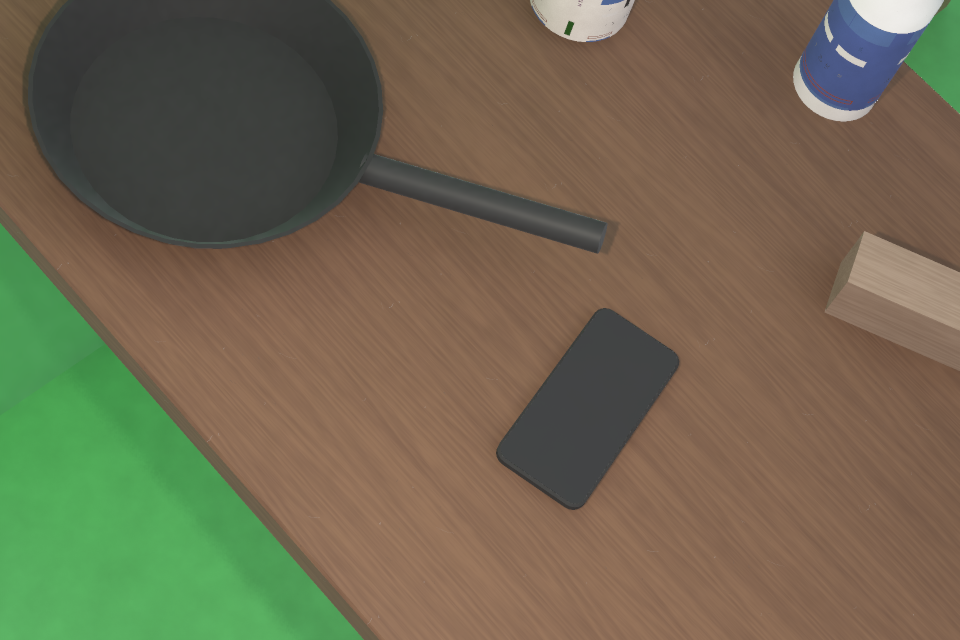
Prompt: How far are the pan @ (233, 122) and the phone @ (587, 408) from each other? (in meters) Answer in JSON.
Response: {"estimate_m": 0.32}

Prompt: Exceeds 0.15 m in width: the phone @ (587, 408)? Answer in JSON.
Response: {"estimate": false}

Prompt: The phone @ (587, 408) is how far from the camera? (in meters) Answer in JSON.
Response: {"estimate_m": 1.23}

